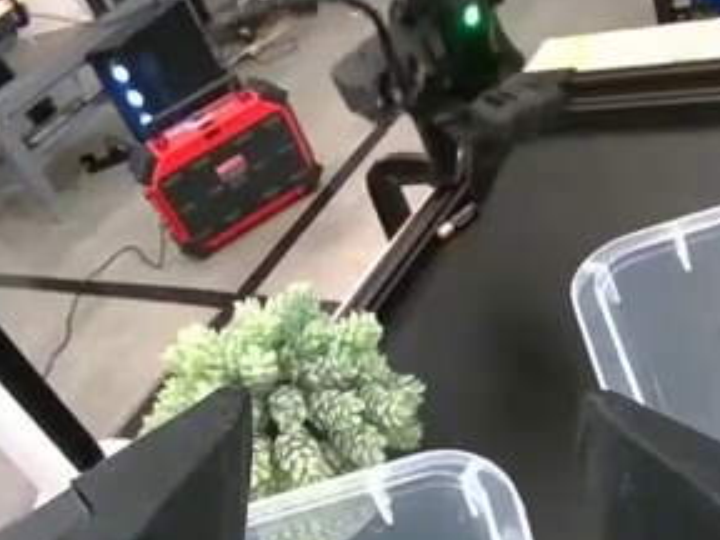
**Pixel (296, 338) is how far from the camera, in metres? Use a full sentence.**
The range from the camera to pixel (296, 338) is 0.438 m.

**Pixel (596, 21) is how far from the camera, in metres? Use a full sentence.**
The range from the camera to pixel (596, 21) is 2.920 m.

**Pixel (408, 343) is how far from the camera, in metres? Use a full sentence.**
The range from the camera to pixel (408, 343) is 0.612 m.

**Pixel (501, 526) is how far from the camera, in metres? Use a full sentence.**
The range from the camera to pixel (501, 526) is 0.275 m.

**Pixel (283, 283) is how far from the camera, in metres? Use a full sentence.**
The range from the camera to pixel (283, 283) is 2.306 m.

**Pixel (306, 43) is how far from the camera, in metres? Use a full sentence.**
The range from the camera to pixel (306, 43) is 3.916 m.

